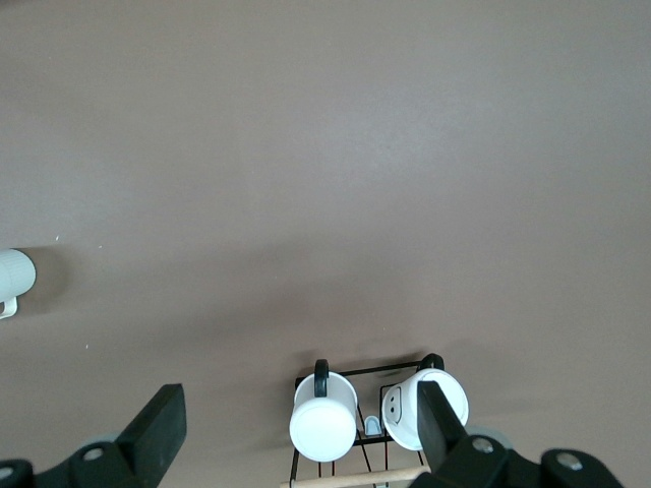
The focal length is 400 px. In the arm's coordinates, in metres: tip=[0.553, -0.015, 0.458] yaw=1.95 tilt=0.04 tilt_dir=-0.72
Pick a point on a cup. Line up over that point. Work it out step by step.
Cup: pixel (321, 424)
Where the gripper would land: (329, 244)
Gap right in the image ≈ -0.009 m
Gap up in the image ≈ -0.212 m
Image right, in the arm's axes = (cos(yaw), sin(yaw)) = (cos(1.95), sin(1.95)) = (-0.370, 0.929)
Image up, in the arm's axes = (-sin(yaw), cos(yaw)) = (-0.929, -0.370)
Move = gap right × image right + gap up × image up = -0.009 × (-0.370, 0.929) + (-0.212) × (-0.929, -0.370) = (0.200, 0.070) m
Goal = tip + move = (0.553, -0.015) + (0.200, 0.070) = (0.753, 0.055) m
Length of the move = √(0.200² + 0.070²) = 0.212 m
Lined up to begin with (within 0.02 m)? 0.212 ≥ 0.02, so no
